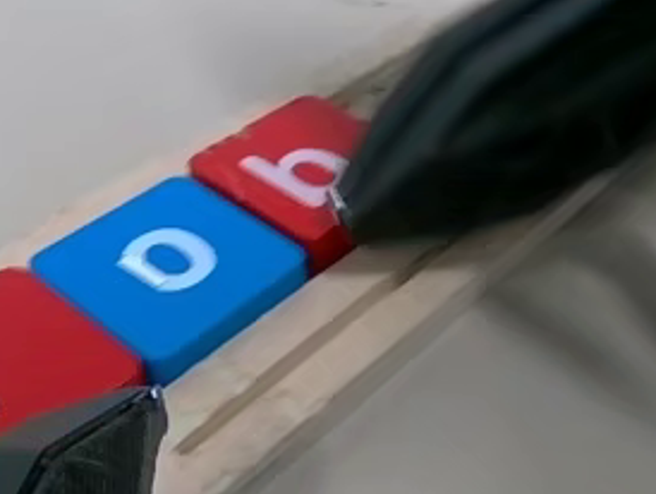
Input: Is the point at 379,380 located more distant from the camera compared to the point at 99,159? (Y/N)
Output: N
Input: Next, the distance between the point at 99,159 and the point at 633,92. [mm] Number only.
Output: 99
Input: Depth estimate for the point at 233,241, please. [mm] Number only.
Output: 152
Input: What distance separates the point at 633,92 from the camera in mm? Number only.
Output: 141
